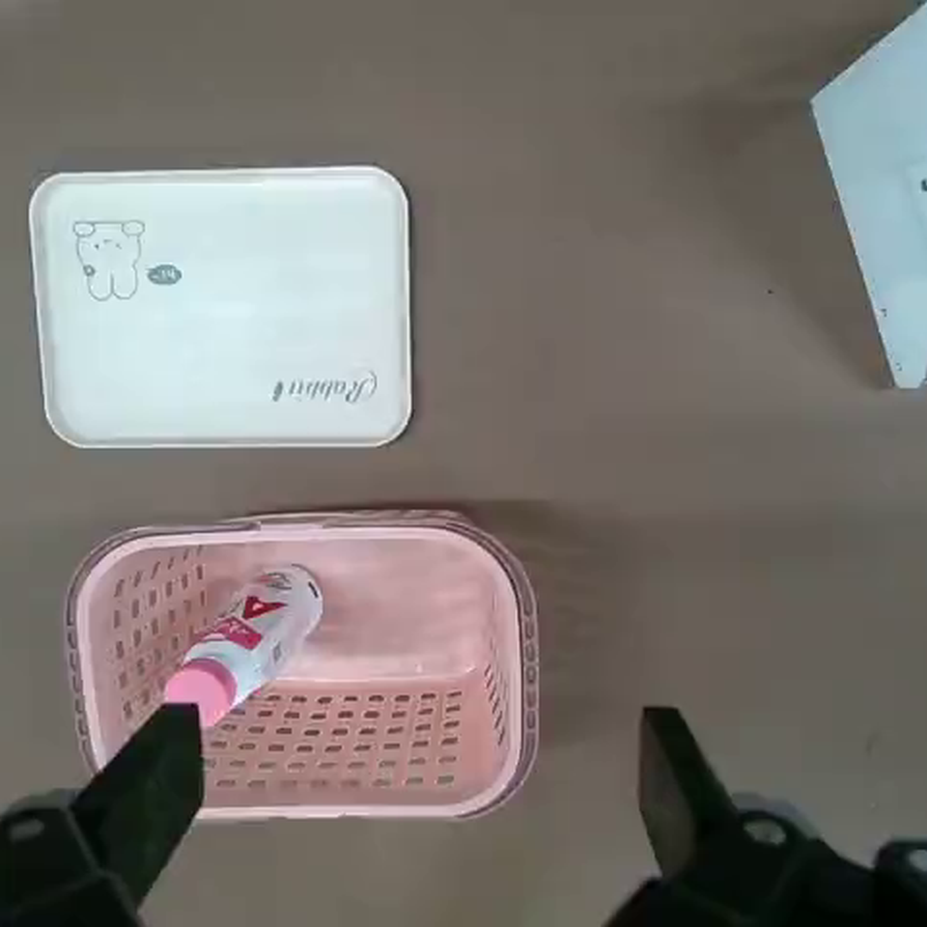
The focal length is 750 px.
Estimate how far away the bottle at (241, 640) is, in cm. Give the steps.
True size ≈ 5.5 cm
Edge pixels: (218, 620), (279, 673)
Size in the image = √((279 − 218)² + (673 − 620)²) = 81 px
Distance from the camera = focal length × true size ÷ size in the image = 750 × 5.5 ÷ 81 = 50.9 cm
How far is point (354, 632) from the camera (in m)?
0.641
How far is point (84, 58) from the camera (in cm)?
59.1
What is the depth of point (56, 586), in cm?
65.2
